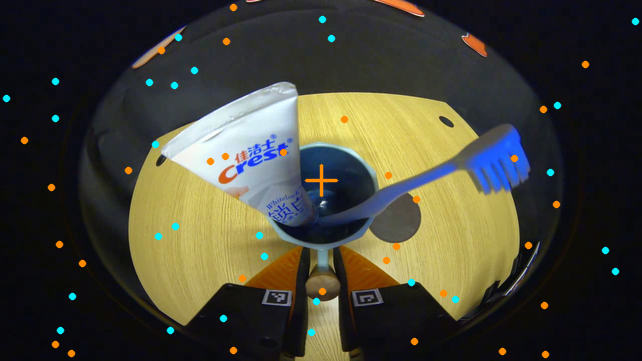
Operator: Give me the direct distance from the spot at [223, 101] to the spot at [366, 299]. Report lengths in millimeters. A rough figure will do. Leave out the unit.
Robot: 400
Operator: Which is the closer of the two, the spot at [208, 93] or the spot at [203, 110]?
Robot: spot at [208, 93]
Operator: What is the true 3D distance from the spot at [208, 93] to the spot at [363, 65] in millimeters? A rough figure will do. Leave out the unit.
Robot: 318
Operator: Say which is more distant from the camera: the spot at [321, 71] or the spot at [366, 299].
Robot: spot at [321, 71]
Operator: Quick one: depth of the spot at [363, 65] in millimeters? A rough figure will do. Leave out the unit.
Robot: 224
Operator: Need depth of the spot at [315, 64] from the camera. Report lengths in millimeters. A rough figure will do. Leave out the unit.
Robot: 217
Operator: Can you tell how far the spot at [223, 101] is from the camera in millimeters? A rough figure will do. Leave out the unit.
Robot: 250
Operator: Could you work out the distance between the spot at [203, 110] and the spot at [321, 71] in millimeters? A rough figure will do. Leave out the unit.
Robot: 273
